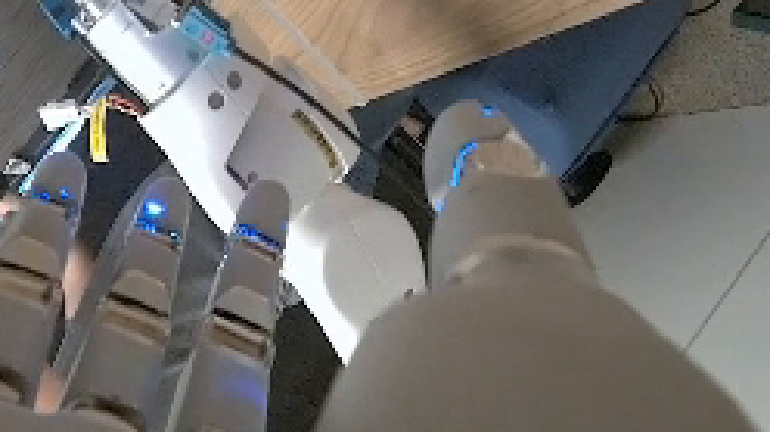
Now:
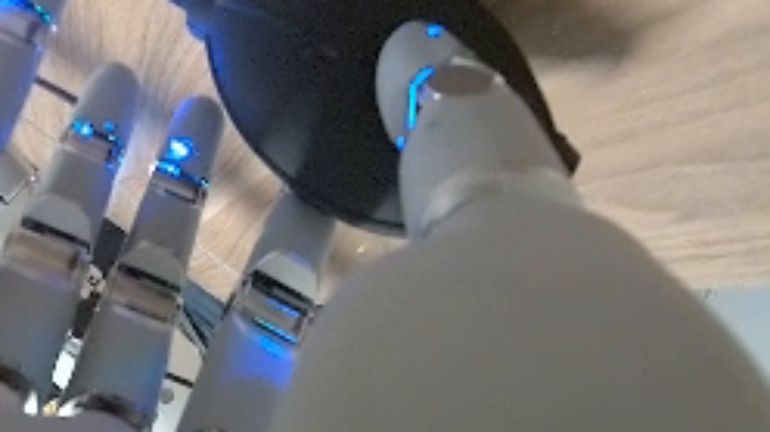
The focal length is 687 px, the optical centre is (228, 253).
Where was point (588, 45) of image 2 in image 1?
out of view
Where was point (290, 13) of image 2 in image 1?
out of view
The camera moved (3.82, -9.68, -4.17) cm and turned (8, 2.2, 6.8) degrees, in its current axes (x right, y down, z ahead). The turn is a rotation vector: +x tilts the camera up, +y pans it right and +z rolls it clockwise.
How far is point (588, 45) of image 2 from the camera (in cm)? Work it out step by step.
Same point in image 1: out of view, so can't triangulate
Depth ≈ 15.3 cm
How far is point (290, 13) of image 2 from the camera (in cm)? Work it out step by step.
Same point in image 1: out of view, so can't triangulate
Depth ≈ 13.8 cm
